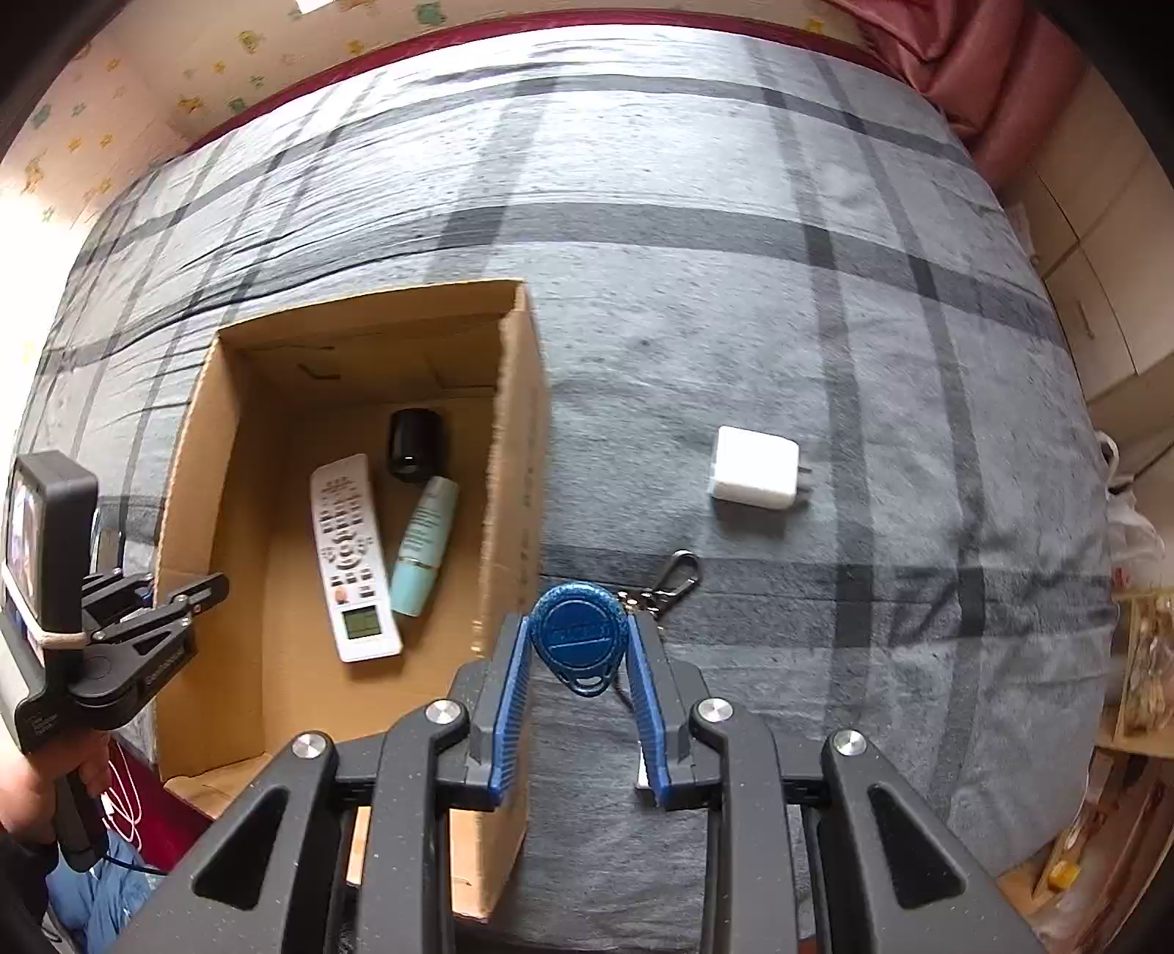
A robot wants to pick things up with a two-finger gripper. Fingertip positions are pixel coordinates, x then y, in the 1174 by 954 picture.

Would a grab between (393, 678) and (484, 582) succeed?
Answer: No

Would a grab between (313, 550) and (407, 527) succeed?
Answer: Yes

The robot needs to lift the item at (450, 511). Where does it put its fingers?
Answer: [[324, 598], [398, 500]]

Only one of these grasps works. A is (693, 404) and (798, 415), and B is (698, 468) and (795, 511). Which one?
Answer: B

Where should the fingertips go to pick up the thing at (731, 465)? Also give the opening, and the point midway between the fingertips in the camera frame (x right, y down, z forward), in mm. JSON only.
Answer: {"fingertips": [[696, 457], [805, 483]], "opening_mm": 73, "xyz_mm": [108, -24, 266]}

